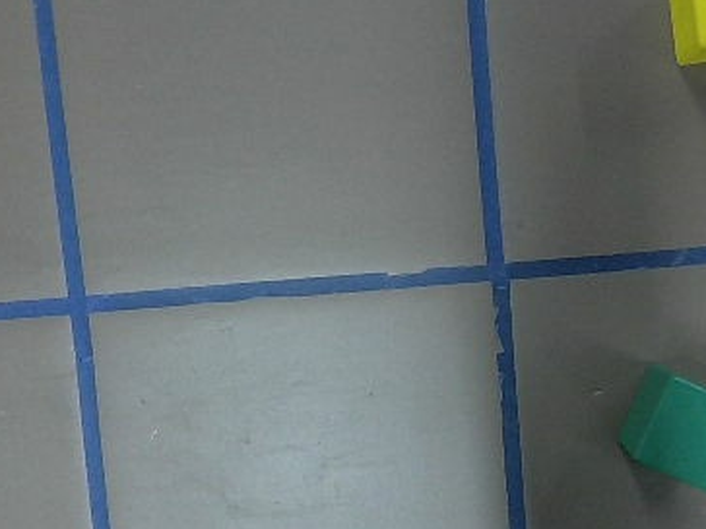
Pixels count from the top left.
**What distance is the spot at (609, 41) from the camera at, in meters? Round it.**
0.49 m

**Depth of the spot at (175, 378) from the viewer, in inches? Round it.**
21 in

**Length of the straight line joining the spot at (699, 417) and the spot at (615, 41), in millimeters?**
211 mm

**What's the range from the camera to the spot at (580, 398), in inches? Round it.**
20 in

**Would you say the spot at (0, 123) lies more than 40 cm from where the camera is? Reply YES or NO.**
YES

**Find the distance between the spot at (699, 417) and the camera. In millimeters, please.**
446 mm

